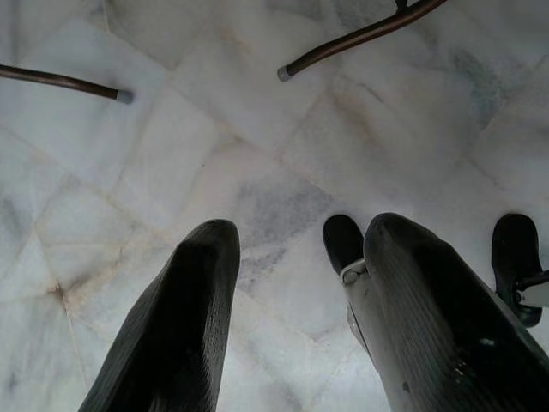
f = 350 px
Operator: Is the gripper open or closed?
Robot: It's open.
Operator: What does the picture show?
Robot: It shows a marble-like floor seen from above between two dark gripper fingers, with a few metal legs and black feet around the edges.
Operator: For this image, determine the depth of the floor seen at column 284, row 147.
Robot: 68 centimeters
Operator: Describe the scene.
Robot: The camera looks down at a pale, marble-like floor with grey patches and brownish veins. Two dark, ridged gripper fingers reach up from the bottom of the view. Two brown metal legs with grey tips show at the top, and two black, rounded feet on metal parts are on the right.
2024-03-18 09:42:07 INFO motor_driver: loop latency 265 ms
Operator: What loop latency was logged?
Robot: The logged loop latency was 265 ms.
